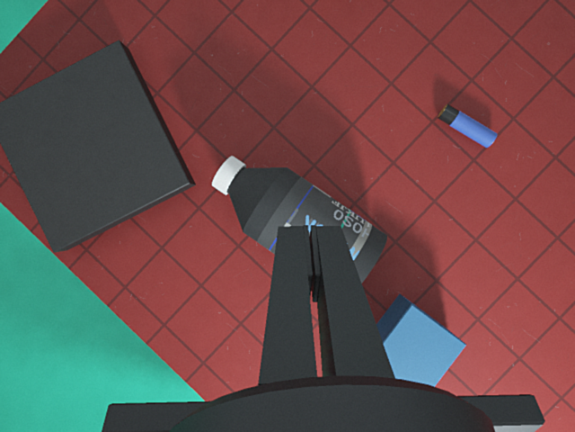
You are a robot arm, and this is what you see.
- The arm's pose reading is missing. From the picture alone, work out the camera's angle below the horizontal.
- 88 deg.
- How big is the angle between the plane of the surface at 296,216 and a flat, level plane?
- 7 deg.
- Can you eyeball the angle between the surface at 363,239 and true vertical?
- 56 deg.
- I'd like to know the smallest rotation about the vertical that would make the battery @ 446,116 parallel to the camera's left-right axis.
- 32 deg.
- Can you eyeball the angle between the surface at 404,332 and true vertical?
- 90 deg.
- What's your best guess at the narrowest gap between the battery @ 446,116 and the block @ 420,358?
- 5.8 inches.
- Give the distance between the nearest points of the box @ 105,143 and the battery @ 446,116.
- 8.8 inches.
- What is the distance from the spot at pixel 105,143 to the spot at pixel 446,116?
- 11.7 inches.
